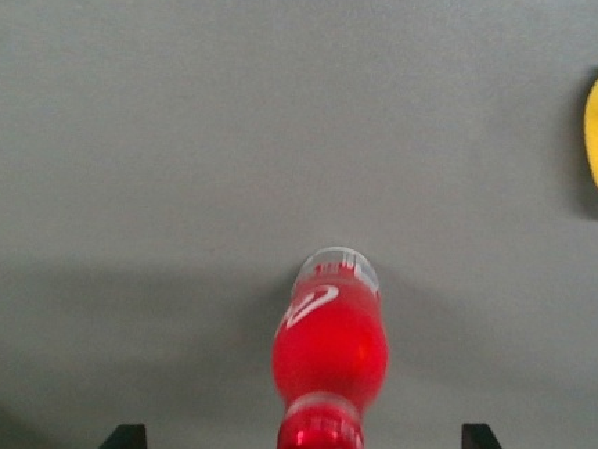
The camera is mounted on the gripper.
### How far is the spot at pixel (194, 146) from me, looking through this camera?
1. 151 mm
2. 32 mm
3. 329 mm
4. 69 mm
3

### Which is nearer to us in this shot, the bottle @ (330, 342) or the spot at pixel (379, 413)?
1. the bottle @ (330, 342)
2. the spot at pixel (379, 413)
1

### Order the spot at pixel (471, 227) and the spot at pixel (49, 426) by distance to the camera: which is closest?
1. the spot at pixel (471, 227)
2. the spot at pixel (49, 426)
1

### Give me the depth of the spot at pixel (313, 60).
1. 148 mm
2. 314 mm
2

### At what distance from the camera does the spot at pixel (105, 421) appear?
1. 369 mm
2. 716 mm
1

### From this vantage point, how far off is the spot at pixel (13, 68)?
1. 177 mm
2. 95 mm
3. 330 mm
3

